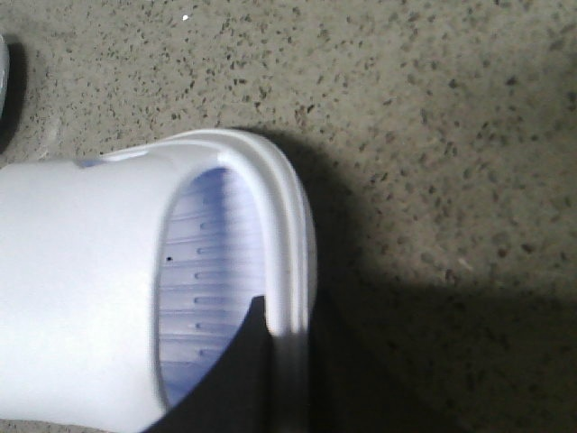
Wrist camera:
1. Depth estimate for the surface at (x=263, y=193), please. Measure in inches.
4.2 inches.
2. Estimate the distance that separates the surface at (x=282, y=373) and the surface at (x=263, y=193). Measure in inches.
1.7 inches.
3. Can you tell if the surface at (x=282, y=373) is more than 4 inches away from the camera? (Y/N)
N.
4. How much distance separates the camera from the surface at (x=168, y=117)? Measure in inches.
7.3 inches.
5. So which is further, the surface at (x=60, y=137) or the surface at (x=16, y=320)?
The surface at (x=60, y=137).
6. What depth does the camera see the surface at (x=415, y=110) at? Measure in inches.
4.9 inches.
7. Compute the norm of the vector from the surface at (x=415, y=110) to the surface at (x=85, y=328). Measure in inches.
4.2 inches.
8. I'd like the distance from the camera to the surface at (x=85, y=328). Measure in inches.
4.6 inches.
